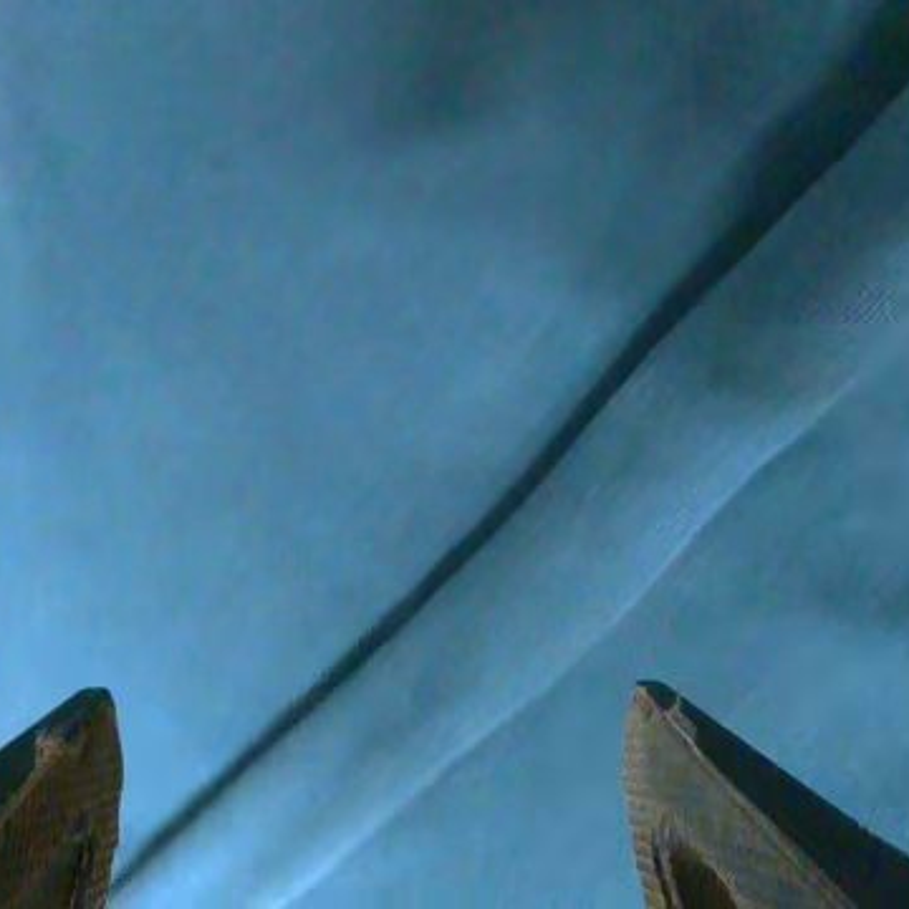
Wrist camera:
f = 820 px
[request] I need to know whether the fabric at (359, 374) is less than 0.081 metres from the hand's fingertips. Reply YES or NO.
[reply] NO.
